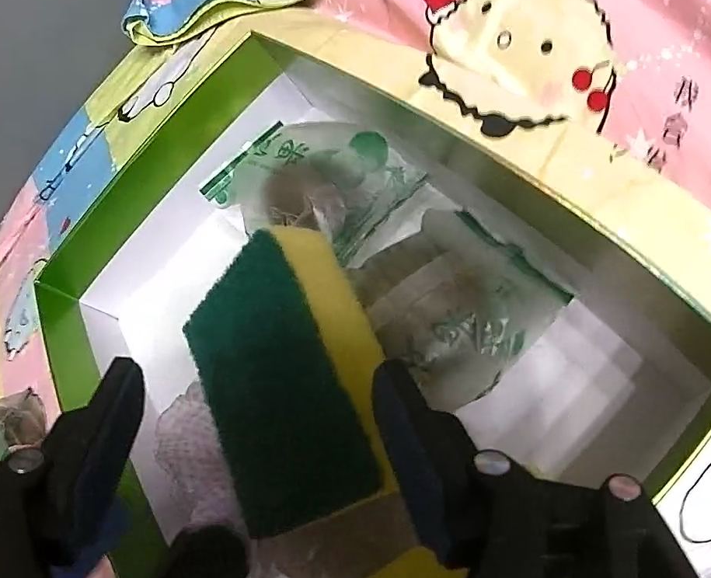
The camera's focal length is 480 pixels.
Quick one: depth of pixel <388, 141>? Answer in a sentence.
From where the picture was taken, pixel <388, 141> is about 8.0 in away.
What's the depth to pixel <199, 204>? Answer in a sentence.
Pixel <199, 204> has a depth from the camera of 11.0 in.
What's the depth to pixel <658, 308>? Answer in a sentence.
The camera is separated from pixel <658, 308> by 4.8 in.
